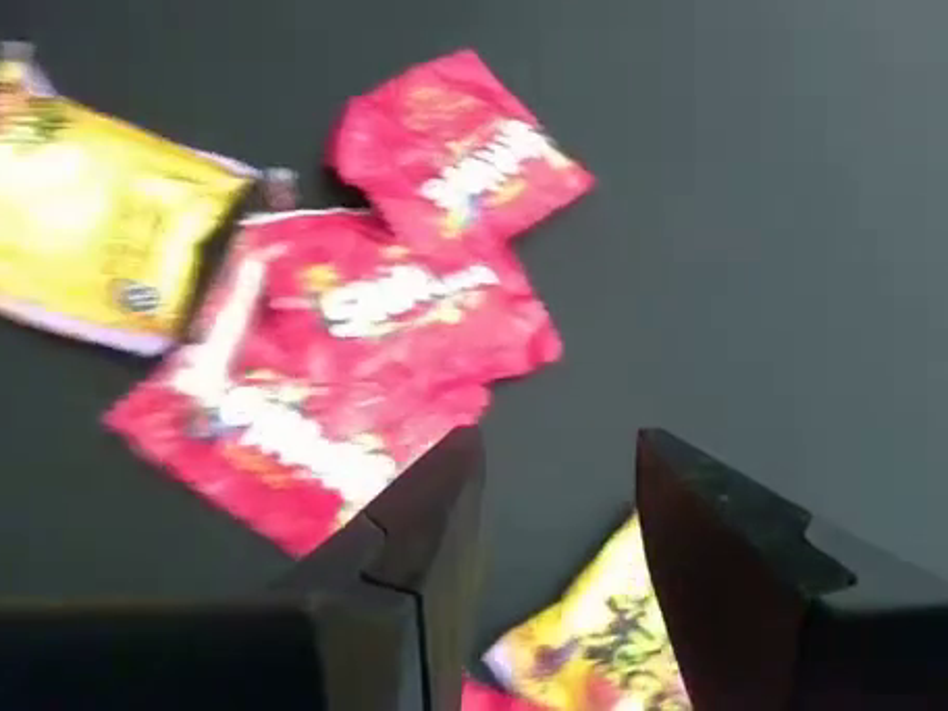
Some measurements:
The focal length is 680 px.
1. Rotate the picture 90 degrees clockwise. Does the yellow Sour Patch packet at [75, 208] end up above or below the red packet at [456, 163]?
above
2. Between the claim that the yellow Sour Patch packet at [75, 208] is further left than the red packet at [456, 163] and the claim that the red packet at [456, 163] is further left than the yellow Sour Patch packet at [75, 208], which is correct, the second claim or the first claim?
the first claim
